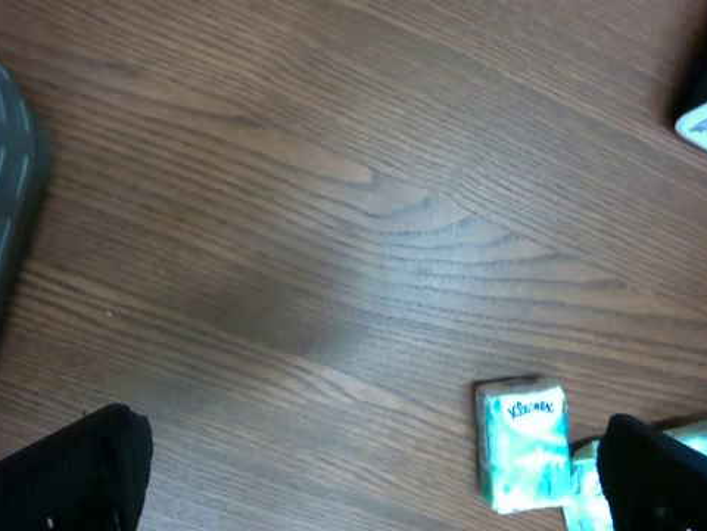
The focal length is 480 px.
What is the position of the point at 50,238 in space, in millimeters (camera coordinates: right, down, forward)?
(-173, -16, 278)

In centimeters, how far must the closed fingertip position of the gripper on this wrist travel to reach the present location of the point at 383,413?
21.7

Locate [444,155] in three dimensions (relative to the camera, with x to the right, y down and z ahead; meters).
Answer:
(0.057, -0.069, 0.299)

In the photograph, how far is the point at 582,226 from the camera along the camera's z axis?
0.311 meters

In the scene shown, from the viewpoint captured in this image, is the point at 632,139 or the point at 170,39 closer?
the point at 170,39

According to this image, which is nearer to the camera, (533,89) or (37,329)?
(37,329)

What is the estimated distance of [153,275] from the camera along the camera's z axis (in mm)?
284

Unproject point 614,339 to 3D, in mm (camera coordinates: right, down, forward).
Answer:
(178, 51, 318)

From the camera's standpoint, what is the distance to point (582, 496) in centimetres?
30.1

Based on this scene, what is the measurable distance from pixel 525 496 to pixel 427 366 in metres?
0.097

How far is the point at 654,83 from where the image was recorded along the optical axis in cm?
31.2

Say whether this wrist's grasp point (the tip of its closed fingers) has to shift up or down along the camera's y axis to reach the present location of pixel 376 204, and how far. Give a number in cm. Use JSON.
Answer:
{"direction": "up", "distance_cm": 7.2}

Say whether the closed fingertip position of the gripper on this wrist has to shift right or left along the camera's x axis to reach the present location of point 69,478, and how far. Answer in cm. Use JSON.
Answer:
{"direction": "left", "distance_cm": 4.7}

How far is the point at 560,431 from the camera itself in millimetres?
284

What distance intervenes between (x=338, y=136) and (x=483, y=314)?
14.5 centimetres

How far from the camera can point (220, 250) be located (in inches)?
11.32

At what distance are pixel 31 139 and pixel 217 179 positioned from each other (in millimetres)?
91

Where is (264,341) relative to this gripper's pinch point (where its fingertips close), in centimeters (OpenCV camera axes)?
(-5.6, 1.2, 19.8)

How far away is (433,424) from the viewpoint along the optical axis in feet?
1.007

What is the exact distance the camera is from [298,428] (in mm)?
298

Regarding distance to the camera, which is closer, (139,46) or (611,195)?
(139,46)

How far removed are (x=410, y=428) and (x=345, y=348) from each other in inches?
2.65

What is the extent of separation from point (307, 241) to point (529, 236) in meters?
0.144

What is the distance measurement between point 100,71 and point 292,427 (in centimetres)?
23.7

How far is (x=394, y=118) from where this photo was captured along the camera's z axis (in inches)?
11.60
